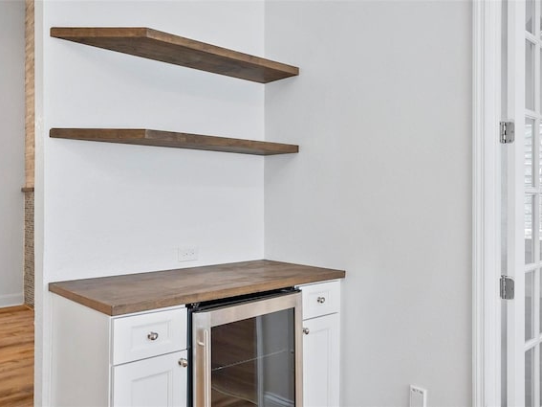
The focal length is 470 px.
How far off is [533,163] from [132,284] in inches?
68.1

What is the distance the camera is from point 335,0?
2379mm

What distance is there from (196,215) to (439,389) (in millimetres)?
1408

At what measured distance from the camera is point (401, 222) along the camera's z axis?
2.08 m

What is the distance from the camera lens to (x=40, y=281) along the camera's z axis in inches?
77.8

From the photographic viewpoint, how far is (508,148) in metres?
1.76

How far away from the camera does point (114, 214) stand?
2169 millimetres

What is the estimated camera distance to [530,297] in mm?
1915

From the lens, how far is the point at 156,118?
231 cm

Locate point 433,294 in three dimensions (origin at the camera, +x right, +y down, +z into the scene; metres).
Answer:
(0.69, 0.38, 1.96)

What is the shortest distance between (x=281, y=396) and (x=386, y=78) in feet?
4.97

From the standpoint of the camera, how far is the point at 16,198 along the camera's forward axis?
4.84m

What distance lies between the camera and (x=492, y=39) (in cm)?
177

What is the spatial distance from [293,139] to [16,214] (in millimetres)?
3571

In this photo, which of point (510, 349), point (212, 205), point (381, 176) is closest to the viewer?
point (510, 349)

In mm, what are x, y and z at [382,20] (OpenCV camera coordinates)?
(521, -850, 2171)

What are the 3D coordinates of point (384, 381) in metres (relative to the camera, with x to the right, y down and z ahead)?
(0.52, 0.82, 2.14)

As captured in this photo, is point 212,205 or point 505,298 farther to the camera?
point 212,205

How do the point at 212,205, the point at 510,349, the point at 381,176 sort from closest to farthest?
the point at 510,349, the point at 381,176, the point at 212,205

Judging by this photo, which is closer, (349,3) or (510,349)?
(510,349)

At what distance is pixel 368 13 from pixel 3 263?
14.2 feet

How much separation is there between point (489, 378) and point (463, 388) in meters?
0.14

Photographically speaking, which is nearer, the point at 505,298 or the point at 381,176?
the point at 505,298
